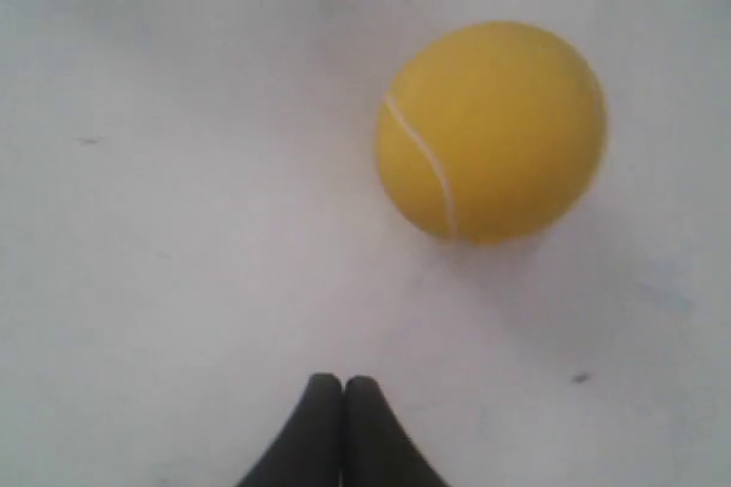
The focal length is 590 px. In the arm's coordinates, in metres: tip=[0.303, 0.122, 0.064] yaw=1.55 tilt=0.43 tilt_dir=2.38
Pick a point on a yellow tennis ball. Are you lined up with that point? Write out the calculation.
Yellow tennis ball: pixel (490, 127)
Going straight down, the gripper lands at: (277, 361)
Error right in the picture: about 0.037 m
Error up in the picture: about 0.064 m
Picture right, in the arm's axes = (cos(yaw), sin(yaw)) = (cos(1.55), sin(1.55)) = (0.021, 1.000)
Picture up, in the arm's axes = (-sin(yaw), cos(yaw)) = (-1.000, 0.021)
Move = error right * picture right + error up * picture up = 0.037 * (0.021, 1.000) + 0.064 * (-1.000, 0.021) = (-0.063, 0.038) m
Target = tip + move = (0.303, 0.122) + (-0.063, 0.038) = (0.240, 0.160) m
Distance to move = sqrt((-0.063)^2 + 0.038^2) = 0.074 m
Lined up (within 0.02 m)? 0.074 >= 0.02, so no
